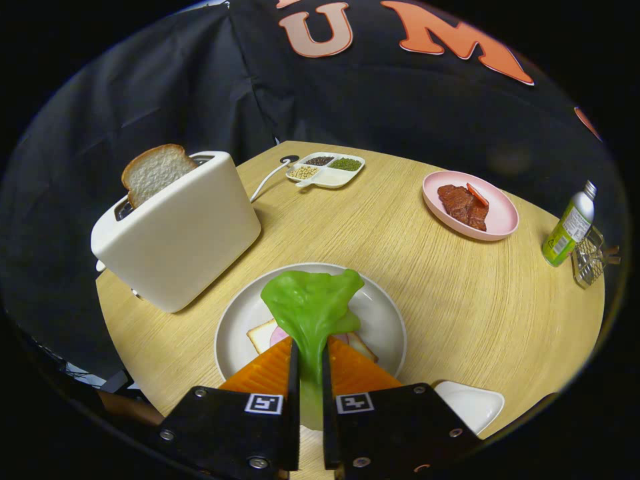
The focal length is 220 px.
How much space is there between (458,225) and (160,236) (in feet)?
1.294

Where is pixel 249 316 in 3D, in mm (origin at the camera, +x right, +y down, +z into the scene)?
(-80, 99, 226)

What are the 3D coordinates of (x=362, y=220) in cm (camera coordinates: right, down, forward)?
(7.0, -3.7, 35.5)

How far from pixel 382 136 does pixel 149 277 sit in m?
0.738

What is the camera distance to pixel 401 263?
11.10 inches

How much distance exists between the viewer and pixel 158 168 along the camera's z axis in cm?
18.5

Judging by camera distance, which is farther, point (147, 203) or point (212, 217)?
point (212, 217)

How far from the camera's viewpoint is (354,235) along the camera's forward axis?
0.333m

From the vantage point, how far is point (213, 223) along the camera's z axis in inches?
9.69

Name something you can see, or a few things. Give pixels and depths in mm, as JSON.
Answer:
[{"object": "round wooden table", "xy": [479, 313], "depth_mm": 203}]

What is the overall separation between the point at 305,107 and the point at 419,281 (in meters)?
0.900

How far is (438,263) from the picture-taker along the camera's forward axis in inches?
10.66

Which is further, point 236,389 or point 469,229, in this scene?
point 469,229

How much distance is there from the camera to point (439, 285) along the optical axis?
24.5 centimetres

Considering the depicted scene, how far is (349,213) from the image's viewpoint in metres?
0.373

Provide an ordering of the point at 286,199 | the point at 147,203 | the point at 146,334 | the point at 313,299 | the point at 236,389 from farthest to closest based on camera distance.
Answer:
the point at 286,199 → the point at 146,334 → the point at 147,203 → the point at 313,299 → the point at 236,389

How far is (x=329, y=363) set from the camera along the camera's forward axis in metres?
0.101

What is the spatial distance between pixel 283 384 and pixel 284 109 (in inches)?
41.69
